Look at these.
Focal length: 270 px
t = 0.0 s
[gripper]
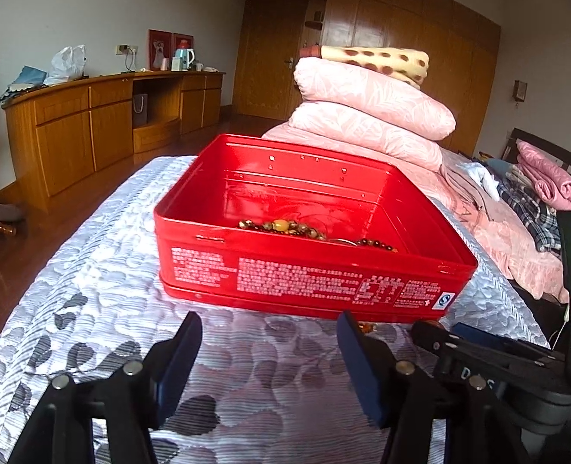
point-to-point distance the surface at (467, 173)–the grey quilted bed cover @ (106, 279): 1277 millimetres.
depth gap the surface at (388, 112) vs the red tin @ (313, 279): 691 millimetres.
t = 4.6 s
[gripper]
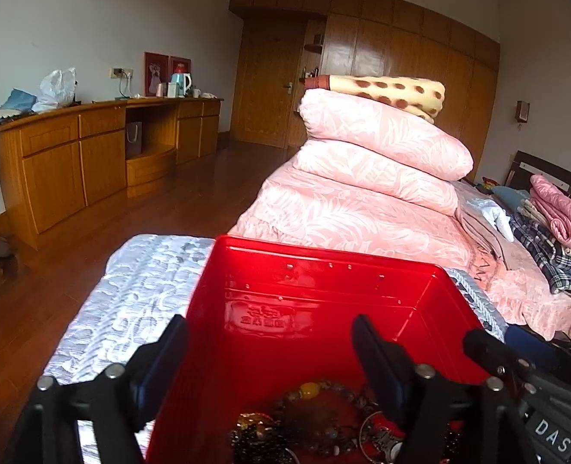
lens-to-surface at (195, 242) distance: 338 millimetres.
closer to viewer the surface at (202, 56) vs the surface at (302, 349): The surface at (302, 349).
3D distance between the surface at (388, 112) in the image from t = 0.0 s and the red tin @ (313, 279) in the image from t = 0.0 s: 913 millimetres.
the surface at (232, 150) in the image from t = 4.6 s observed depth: 3193 millimetres.
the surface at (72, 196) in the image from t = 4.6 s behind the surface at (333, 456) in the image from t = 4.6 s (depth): 965 millimetres.
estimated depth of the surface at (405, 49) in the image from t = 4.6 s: 2440 millimetres.
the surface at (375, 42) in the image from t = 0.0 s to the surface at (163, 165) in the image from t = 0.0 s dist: 3381 millimetres.
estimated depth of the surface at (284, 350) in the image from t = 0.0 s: 159 millimetres.
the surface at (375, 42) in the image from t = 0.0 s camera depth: 2522 millimetres.
